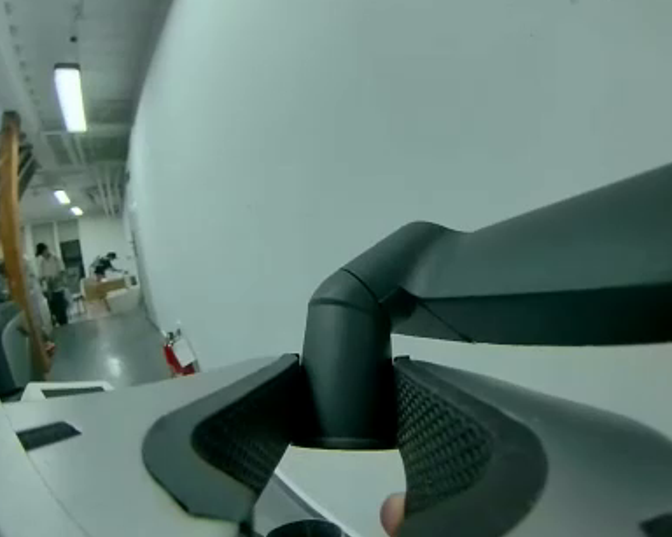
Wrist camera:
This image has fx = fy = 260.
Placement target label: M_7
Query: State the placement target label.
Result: M_7
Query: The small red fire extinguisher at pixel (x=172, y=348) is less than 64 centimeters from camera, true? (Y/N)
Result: N.
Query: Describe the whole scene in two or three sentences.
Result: Two dark gripper fingers with textured pads close around a dark, bent tubular object in front of a large pale wall. On the left, a long room with ceiling lights stretches into the background, where a couple of people can be seen. A red fire extinguisher is near the wall, and a fingertip shows at the bottom of the view.
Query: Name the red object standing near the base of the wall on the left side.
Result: A fire extinguisher
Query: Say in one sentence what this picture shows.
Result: A gripper holds a dark, bent tubular object in front of a pale wall, with a long room visible on the left.
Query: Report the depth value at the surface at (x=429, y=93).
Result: 20.7 centimeters.
